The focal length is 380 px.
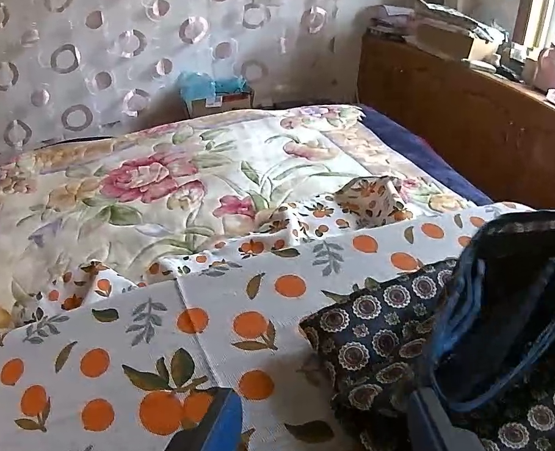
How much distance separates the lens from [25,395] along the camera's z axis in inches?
6.83

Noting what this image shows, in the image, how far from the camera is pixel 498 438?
0.412 ft

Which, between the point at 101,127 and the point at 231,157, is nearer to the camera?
the point at 231,157

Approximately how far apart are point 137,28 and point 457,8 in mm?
1533

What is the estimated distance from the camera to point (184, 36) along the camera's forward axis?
1.627m

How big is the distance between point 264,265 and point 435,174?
86.2cm

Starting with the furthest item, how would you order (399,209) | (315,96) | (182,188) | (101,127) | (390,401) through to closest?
1. (315,96)
2. (101,127)
3. (182,188)
4. (399,209)
5. (390,401)

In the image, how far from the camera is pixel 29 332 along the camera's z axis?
0.210 m

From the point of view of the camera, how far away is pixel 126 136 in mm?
1171

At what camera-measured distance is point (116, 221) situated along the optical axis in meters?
0.773

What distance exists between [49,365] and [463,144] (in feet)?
5.462

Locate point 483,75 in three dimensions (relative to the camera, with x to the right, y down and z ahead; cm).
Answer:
(80.0, -66.5, 130.3)

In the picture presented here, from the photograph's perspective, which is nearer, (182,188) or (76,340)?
(76,340)

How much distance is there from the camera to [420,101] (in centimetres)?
166.5

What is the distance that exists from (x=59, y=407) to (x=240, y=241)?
20.76 inches

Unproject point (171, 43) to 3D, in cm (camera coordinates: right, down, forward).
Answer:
(-52.0, -89.3, 162.3)

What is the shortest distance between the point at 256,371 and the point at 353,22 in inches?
82.53

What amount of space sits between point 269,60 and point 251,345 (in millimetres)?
1866

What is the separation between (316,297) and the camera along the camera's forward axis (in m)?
0.239

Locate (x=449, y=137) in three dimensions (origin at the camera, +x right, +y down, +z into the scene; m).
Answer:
(0.750, -0.430, 1.549)

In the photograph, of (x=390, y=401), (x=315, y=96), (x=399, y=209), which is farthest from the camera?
(x=315, y=96)

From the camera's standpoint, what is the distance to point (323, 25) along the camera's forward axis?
1.806 meters

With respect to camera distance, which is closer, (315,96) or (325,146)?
(325,146)
